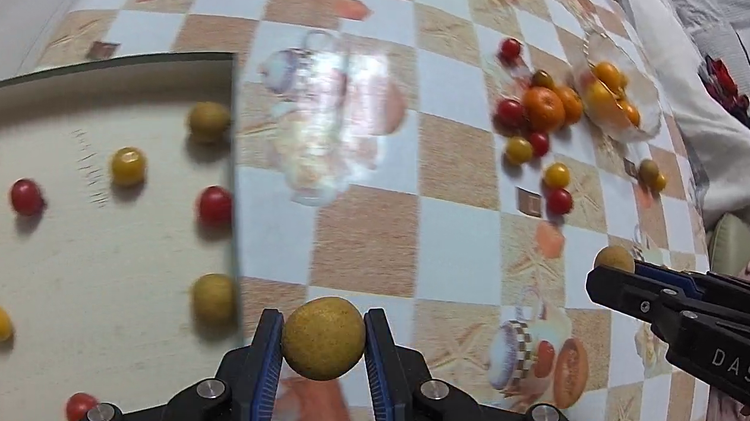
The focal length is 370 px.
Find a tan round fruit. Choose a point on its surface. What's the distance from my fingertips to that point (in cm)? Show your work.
Where the fingertips would meet: pixel (323, 320), depth ≈ 13.1 cm
Tan round fruit: pixel (325, 335), depth ≈ 10.7 cm
Forward = object depth − fingertip depth = 10.7 − 13.1 = -2.4 cm
Right of the fingertips ≈ 0.1 cm
Down from the fingertips ≈ -0.2 cm
Distance = √(forward² + right² + down²) = √((-2.4)² + 0.1² + (-0.2)²) = 2.4 cm
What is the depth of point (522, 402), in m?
0.20
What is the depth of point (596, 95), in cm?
25.4
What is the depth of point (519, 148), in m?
0.24
